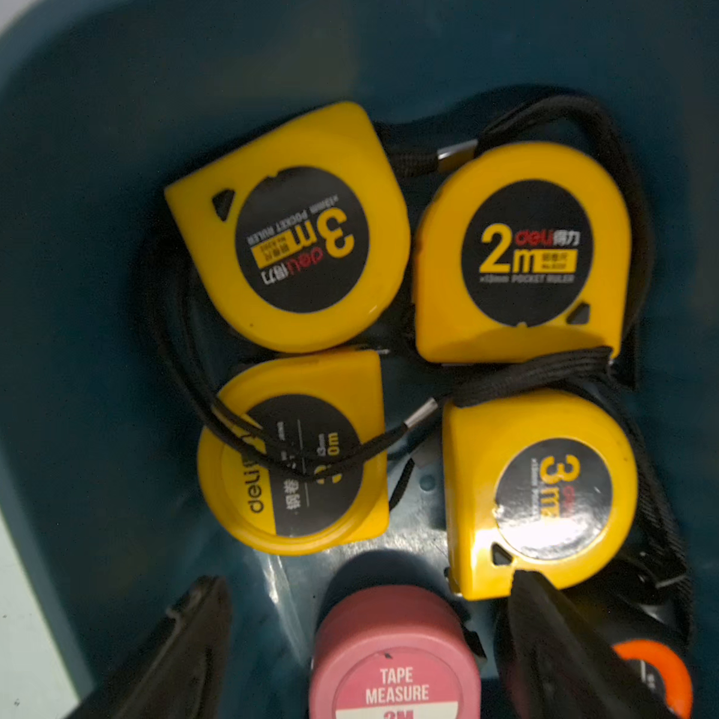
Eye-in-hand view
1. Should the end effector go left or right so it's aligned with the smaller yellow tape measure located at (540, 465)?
Right.
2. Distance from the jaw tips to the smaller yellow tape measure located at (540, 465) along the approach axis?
Approximately 0.9 in.
